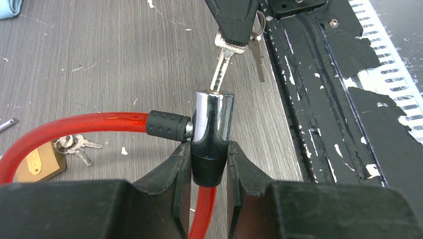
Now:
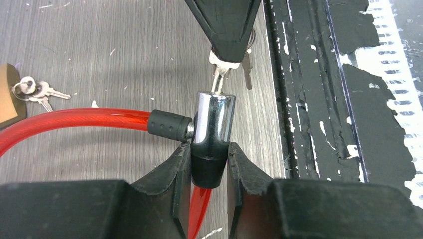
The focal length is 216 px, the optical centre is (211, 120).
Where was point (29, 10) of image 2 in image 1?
[63, 74]
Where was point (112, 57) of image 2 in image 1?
[136, 106]
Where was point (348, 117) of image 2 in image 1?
[362, 137]
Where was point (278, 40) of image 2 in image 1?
[283, 72]
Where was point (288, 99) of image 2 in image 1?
[300, 127]
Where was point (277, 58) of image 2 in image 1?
[284, 88]
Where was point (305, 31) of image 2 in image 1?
[307, 61]
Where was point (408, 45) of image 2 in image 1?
[409, 61]
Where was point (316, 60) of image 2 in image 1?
[322, 86]
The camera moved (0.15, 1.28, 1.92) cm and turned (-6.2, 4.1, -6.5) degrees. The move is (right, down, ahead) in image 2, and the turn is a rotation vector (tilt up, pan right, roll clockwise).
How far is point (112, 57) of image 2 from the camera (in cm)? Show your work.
Same point in image 1: (136, 106)
Lens distortion: small
Without the rotation = (136, 106) rotated by (6.2, -4.1, 6.5) degrees = (120, 72)
Parallax in y = 72 - 57 = 15 px
Pixels from centre = 72 - 120 = -48 px
Depth = (focal length * move down - pixels from centre * move ahead) / parallax = (216 * 1.28 - (-48) * 1.92) / 15 = (276.48 - (-92.16)) / 15 = 368.64 / 15 = 24.6 cm
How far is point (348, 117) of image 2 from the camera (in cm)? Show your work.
Same point in image 1: (362, 137)
Lens distortion: small
Without the rotation = (362, 137) rotated by (6.2, -4.1, 6.5) degrees = (338, 129)
Parallax in y = 129 - 117 = 12 px
Pixels from centre = 129 - 120 = 9 px
Depth = (focal length * move down - pixels from centre * move ahead) / parallax = (216 * 1.28 - 9 * 1.92) / 12 = (276.48 - 17.28) / 12 = 259.2 / 12 = 21.6 cm
